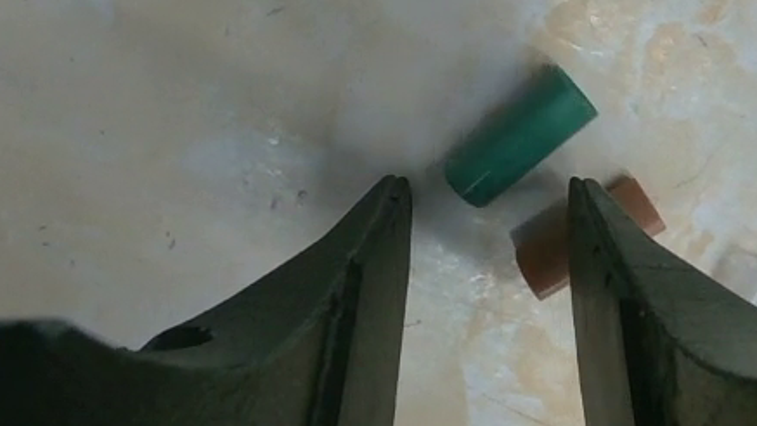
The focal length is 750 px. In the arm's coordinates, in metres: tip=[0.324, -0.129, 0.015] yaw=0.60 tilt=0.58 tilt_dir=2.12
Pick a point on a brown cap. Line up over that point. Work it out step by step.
Brown cap: pixel (539, 238)
Where the gripper would land: (488, 200)
Error right in the picture: about 0.012 m
Error up in the picture: about -0.012 m
Picture right, in the arm's axes = (cos(yaw), sin(yaw)) = (cos(0.60), sin(0.60)) = (0.825, 0.565)
Picture up, in the arm's axes = (-sin(yaw), cos(yaw)) = (-0.565, 0.825)
Move = error right * picture right + error up * picture up = 0.012 * (0.825, 0.565) + (-0.012) * (-0.565, 0.825) = (0.017, -0.003) m
New position = tip + move = (0.324, -0.129) + (0.017, -0.003) = (0.341, -0.132) m
Distance to move = sqrt(0.017^2 + (-0.003)^2) = 0.017 m
Lined up already (within 0.02 m)? 0.017 < 0.02, so yes
